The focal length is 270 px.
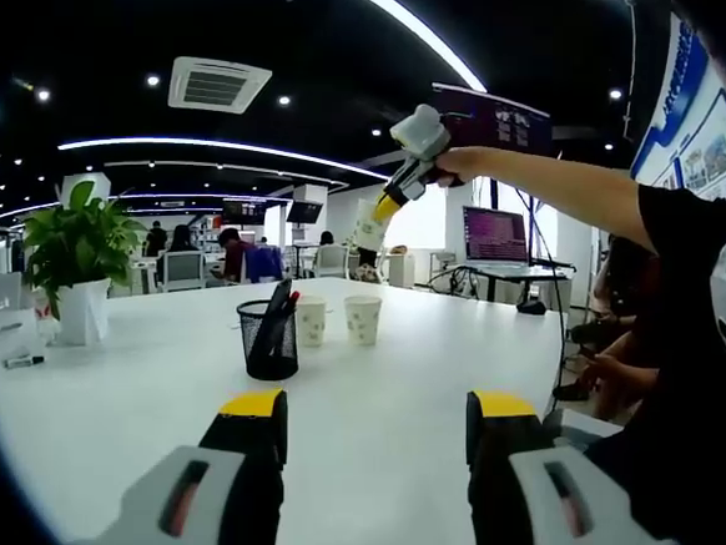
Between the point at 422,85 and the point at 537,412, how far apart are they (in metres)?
3.352

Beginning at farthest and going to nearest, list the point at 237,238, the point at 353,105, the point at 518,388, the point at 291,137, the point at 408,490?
the point at 291,137 > the point at 353,105 > the point at 237,238 > the point at 518,388 > the point at 408,490

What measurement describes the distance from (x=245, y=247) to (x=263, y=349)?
2.465 metres

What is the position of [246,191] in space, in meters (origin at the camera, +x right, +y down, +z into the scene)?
(-2.758, -1.926, 5.603)

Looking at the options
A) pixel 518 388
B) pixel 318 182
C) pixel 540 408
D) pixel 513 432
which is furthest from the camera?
pixel 318 182

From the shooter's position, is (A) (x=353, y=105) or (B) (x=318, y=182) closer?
(A) (x=353, y=105)

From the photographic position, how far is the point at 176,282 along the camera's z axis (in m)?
2.208

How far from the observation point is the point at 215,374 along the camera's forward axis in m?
0.326

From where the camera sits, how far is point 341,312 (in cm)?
71.8

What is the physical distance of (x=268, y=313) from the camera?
323 millimetres

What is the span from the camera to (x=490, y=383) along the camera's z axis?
314mm

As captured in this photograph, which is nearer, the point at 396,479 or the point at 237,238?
the point at 396,479

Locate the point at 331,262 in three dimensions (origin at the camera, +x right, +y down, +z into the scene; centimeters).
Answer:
(-45.8, -14.5, 379.4)

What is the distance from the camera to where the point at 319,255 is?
372.7 cm

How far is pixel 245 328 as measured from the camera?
33.1 cm

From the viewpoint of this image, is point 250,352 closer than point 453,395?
No

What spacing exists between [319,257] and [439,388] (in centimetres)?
350.6

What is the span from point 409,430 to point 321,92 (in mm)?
3491

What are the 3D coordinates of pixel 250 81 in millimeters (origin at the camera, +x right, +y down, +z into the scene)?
(-1084, -1824, 1853)

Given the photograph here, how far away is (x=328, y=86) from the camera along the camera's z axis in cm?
257.8

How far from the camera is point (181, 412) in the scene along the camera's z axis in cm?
22.1

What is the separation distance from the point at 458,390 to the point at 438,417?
0.066 meters

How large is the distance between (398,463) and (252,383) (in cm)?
22.6
